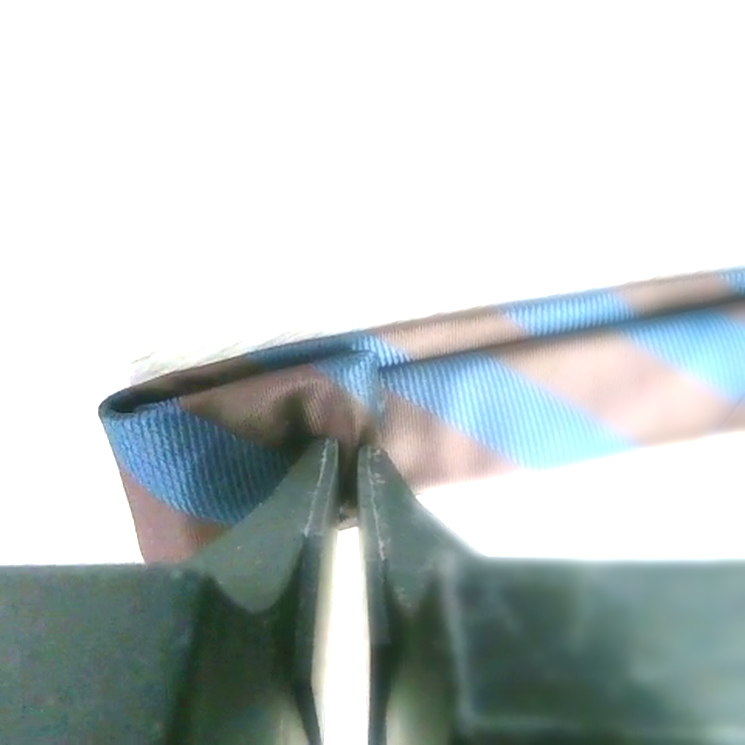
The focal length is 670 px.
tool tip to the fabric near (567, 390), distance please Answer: Around 2.3 in.
